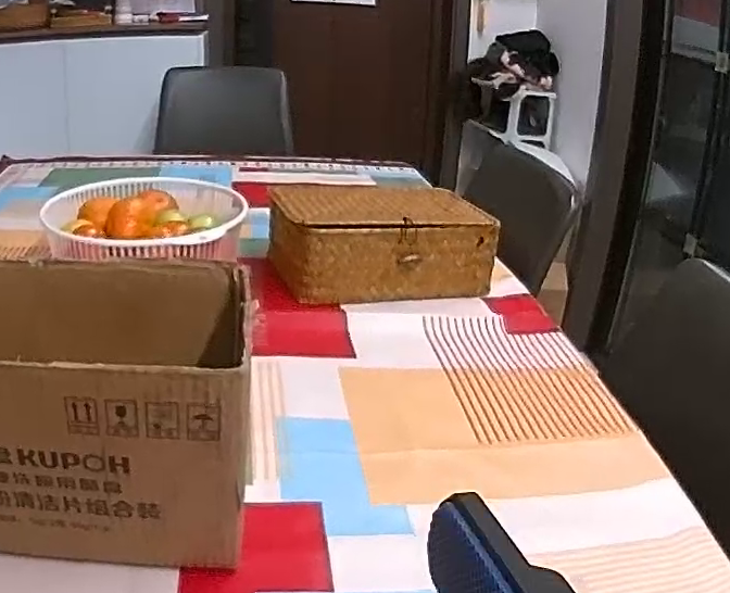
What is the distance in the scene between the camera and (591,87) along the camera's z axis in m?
2.051

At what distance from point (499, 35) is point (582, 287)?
99.0 centimetres

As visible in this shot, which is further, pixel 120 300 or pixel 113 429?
pixel 120 300

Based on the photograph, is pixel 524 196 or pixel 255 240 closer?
pixel 255 240

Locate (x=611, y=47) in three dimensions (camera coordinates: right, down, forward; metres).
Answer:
(0.797, -0.750, 1.884)

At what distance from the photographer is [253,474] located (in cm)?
47.4

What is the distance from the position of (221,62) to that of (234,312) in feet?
6.809

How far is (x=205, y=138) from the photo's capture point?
70.95 inches

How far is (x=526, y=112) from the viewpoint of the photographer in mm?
2284

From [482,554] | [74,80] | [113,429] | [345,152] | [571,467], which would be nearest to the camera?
[482,554]

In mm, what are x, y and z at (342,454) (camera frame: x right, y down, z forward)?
(-15, 122, 511)

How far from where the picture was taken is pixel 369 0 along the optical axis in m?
2.456

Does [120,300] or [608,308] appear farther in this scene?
[608,308]

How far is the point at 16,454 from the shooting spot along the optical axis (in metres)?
0.320

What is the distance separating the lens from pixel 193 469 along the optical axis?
340 mm

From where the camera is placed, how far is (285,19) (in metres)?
2.424

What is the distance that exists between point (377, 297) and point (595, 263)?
1.599 meters

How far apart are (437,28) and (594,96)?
787mm

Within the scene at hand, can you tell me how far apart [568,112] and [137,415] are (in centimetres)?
219.3

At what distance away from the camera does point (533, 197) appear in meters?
0.992

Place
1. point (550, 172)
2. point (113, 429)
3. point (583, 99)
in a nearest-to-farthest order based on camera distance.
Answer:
point (113, 429) < point (550, 172) < point (583, 99)

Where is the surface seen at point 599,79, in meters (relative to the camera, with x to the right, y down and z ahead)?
(0.782, -0.679, 1.995)

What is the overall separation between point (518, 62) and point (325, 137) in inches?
33.31
